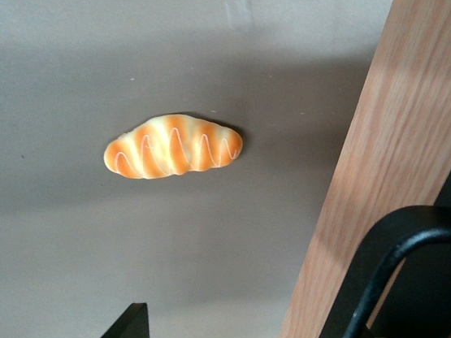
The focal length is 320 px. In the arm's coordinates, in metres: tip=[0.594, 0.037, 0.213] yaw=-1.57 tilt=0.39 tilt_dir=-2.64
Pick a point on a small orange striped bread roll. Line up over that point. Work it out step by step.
Small orange striped bread roll: at (172, 146)
Going straight down, the gripper lands at: (214, 156)
Offset right in the picture ≈ -0.038 m
Offset up in the picture ≈ 0.016 m
Picture right, in the arm's axes = (cos(yaw), sin(yaw)) = (cos(-1.57), sin(-1.57)) = (0.001, -1.000)
Picture up, in the arm's axes = (-sin(yaw), cos(yaw)) = (1.000, 0.001)
Move = offset right * picture right + offset up * picture up = -0.038 * (0.001, -1.000) + 0.016 * (1.000, 0.001) = (0.016, 0.038) m
Goal = tip + move = (0.594, 0.037) + (0.016, 0.038) = (0.610, 0.075) m
Length of the move = sqrt(0.016^2 + 0.038^2) = 0.041 m
Lined up already (within 0.02 m)? 0.041 >= 0.02, so no
